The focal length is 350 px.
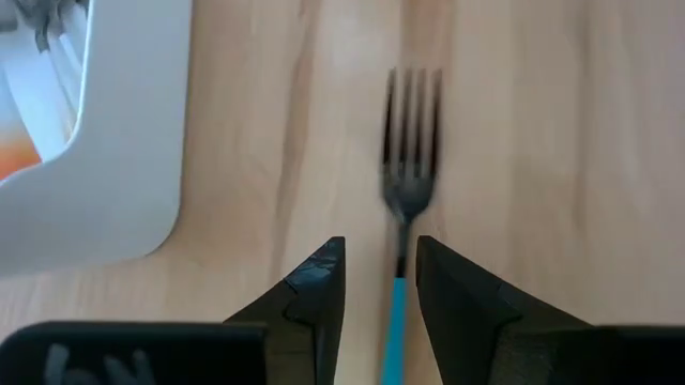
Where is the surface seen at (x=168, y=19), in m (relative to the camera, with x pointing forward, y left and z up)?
(0.164, 0.084, 0.084)

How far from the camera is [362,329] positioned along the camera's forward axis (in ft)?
0.45

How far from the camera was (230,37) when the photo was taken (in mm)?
171

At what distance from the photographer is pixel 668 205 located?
0.424 ft

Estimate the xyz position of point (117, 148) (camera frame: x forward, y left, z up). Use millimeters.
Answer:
(127, 84, 18)

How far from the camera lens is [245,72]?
165mm

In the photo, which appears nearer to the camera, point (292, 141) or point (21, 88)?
point (292, 141)

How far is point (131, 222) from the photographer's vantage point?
0.14 metres

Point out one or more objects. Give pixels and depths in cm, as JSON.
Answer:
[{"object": "white bin", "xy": [128, 160], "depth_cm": 13.3}, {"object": "held fork", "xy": [408, 160], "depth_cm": 14.3}]

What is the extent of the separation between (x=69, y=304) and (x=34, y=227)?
83 mm

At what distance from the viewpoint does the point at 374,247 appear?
0.14 metres

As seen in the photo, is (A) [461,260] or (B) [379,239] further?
(B) [379,239]

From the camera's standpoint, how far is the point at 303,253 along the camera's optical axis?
0.480 feet

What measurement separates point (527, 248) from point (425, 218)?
0.04 meters

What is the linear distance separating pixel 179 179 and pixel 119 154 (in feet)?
0.11

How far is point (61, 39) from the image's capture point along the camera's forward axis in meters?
0.18

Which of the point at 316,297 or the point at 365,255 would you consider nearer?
the point at 316,297

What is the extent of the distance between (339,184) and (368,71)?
0.05m
